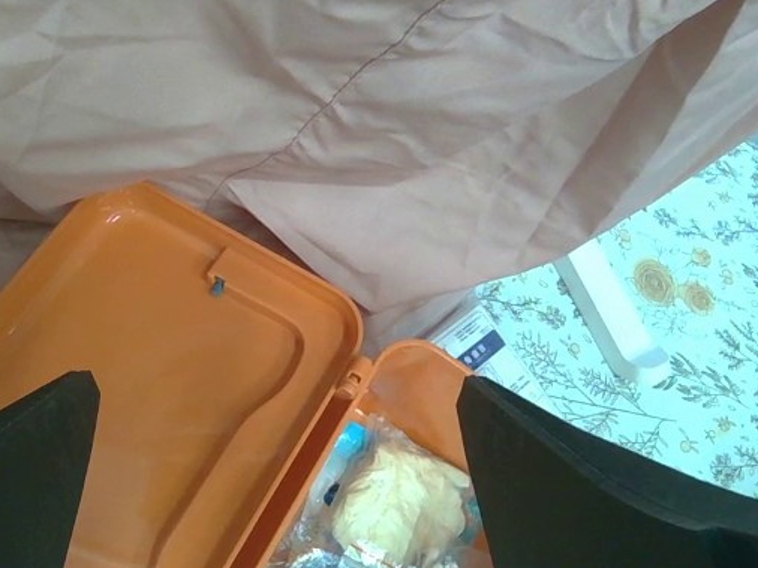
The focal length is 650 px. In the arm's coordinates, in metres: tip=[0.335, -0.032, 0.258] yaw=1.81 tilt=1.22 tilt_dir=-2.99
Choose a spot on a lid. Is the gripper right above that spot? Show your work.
Lid: at (152, 300)
Where the gripper would land: (202, 458)
Gap right in the picture ≈ -0.027 m
Gap up in the picture ≈ 0.078 m
Picture right, in the arm's axes = (cos(yaw), sin(yaw)) = (cos(1.81), sin(1.81)) = (-0.237, 0.972)
Picture up, in the arm's axes = (-sin(yaw), cos(yaw)) = (-0.972, -0.237)
Move = gap right × picture right + gap up × picture up = -0.027 × (-0.237, 0.972) + 0.078 × (-0.972, -0.237) = (-0.069, -0.045) m
New position = tip + move = (0.335, -0.032) + (-0.069, -0.045) = (0.266, -0.077) m
Length of the move = √((-0.069)² + (-0.045)²) = 0.082 m
Lined up (within 0.02 m)? 0.082 ≥ 0.02, so no
